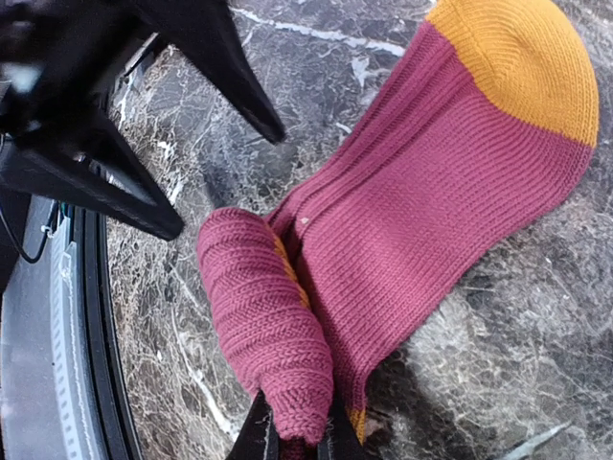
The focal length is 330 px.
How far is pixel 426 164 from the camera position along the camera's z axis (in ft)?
0.316

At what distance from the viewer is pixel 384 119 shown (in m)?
0.105

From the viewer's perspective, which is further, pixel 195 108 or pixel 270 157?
pixel 195 108

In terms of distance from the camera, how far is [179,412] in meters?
0.131

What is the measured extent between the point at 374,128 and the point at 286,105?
2.40 inches

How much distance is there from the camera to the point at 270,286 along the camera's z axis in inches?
3.60

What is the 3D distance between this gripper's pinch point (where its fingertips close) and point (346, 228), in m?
0.055

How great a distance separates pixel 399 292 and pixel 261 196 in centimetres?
7.6

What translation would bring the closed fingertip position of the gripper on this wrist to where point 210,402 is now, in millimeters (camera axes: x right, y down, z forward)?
(-37, 21, 30)

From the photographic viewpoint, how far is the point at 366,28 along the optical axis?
0.141 metres

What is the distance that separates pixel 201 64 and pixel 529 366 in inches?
4.95

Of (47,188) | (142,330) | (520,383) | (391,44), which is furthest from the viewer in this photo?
(142,330)

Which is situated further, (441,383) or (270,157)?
(270,157)

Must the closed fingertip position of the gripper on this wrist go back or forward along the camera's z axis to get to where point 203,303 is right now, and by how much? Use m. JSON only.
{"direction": "forward", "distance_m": 0.049}

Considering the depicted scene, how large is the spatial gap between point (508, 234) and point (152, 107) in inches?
10.70

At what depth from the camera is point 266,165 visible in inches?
5.77

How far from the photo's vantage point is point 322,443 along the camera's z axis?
0.204 feet

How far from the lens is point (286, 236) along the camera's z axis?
0.113 meters

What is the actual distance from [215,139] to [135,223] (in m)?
0.081

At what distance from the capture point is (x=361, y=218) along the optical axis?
101 mm

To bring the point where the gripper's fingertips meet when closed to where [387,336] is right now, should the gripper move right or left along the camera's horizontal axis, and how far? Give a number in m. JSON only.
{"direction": "right", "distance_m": 0.025}

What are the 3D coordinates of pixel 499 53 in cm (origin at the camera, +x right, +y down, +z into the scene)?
(6.3, -5.5, 7.9)

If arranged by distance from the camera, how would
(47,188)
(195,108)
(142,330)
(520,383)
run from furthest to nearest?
(195,108) → (142,330) → (47,188) → (520,383)

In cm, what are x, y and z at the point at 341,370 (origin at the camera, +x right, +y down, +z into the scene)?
(1.2, 4.0, 8.7)

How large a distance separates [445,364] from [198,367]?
0.335 feet

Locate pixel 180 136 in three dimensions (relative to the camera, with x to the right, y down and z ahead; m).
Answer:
(-0.077, -0.062, 0.201)

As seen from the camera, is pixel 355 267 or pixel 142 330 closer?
pixel 355 267
